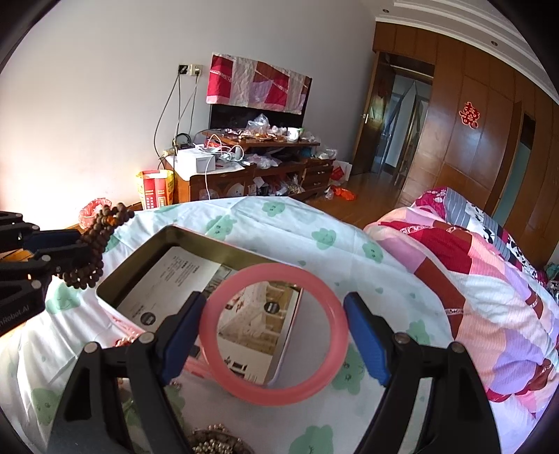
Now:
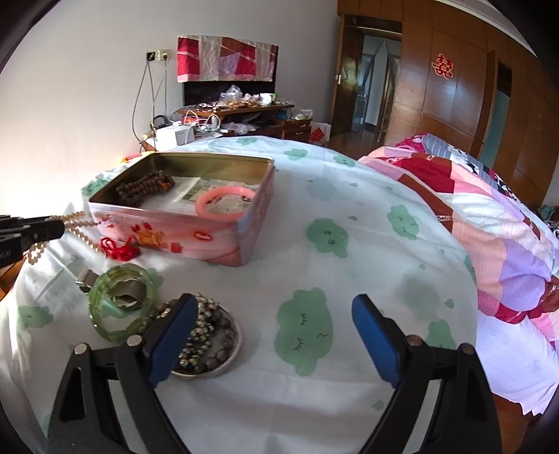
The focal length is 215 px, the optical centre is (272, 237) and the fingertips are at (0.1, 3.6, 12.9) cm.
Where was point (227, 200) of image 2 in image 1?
[250, 308]
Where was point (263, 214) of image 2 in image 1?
[288, 344]
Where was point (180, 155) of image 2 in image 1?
[200, 235]
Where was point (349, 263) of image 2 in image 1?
[360, 400]
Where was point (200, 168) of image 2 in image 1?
[222, 251]
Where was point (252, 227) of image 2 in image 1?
[276, 360]
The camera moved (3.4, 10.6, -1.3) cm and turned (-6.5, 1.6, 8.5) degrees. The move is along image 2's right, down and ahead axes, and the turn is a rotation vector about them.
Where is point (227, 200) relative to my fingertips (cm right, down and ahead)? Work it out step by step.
Same point in image 1: (250, 308)
Lens distortion: small
Corrected for the turn = (250, 308) rotated by (6.5, -1.6, -8.5) degrees = (253, 285)
Shift in y = 285 - 200 = 85 px
Pixels from centre = 285 - 237 = 48 px
Depth = (focal length * move down - pixels from centre * move ahead) / shift = (215 * 10.6 - 48 * (-1.3)) / 85 = (2279 - (-62.4)) / 85 = 2341.4 / 85 = 27.5 cm
Right of the camera ≈ -6.0 cm
Down from the camera ≈ -5.0 cm
Offset = (right, down, depth) - fingertips = (-6.0, -5.0, 27.5) - (0.1, 3.6, 12.9) = (-6.1, -8.6, 14.6) cm
Is that point where the fingertips would close? no
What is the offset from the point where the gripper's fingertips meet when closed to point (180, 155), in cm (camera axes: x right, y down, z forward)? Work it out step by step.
Same point in image 1: (200, 235)
Lens distortion: too large to triangulate
Depth by eye ≈ 28.3 cm
Right of the camera ≈ -13.9 cm
Down from the camera ≈ -12.3 cm
Offset = (right, down, depth) - fingertips = (-13.9, -12.3, 28.3) - (0.1, 3.6, 12.9) = (-14.0, -15.9, 15.4) cm
Is that point where the fingertips would close? no
